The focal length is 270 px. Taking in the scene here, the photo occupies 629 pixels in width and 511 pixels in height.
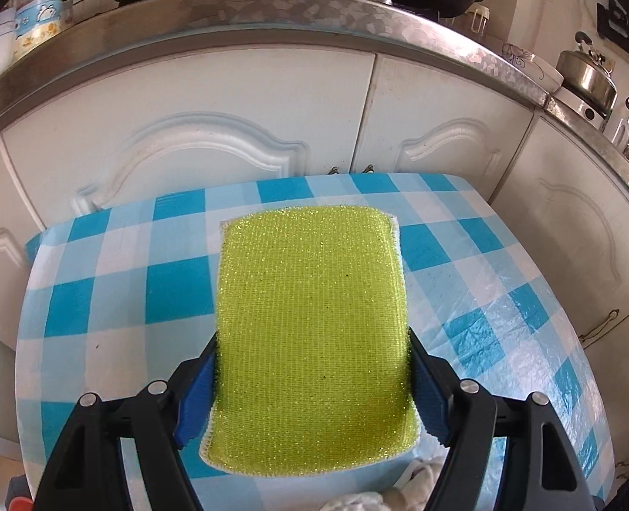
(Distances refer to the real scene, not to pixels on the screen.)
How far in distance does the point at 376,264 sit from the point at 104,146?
0.879 feet

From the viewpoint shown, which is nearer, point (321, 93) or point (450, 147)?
point (321, 93)

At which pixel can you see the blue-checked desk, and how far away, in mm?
(113, 292), 174 mm

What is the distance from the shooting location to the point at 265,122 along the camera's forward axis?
0.247 meters

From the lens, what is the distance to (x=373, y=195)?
30.1 centimetres

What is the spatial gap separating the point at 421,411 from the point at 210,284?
0.171m

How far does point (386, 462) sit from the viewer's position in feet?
0.417

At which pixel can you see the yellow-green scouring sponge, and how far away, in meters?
(312, 327), 0.098 meters

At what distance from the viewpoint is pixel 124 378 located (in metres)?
0.135

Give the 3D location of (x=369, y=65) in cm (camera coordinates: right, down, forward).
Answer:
(5.8, -20.3, 22.8)

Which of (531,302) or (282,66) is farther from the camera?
(531,302)

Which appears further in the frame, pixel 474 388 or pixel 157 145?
pixel 157 145

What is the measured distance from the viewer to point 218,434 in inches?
3.08

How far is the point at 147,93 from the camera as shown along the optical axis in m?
0.172

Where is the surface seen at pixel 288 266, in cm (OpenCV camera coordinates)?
(-1.1, 0.5, 11.1)

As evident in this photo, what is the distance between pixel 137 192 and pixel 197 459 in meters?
0.261

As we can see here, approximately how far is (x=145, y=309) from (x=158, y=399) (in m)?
0.137

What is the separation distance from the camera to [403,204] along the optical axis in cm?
30.0

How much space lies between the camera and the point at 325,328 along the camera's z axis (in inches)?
3.88
